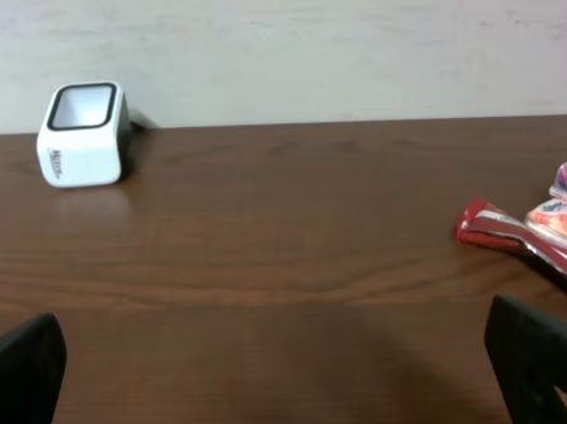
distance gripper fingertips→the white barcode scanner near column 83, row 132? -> 16.7 inches away.
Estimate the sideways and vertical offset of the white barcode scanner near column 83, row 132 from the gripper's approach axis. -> Go 7.8 inches left and 2.5 inches down.
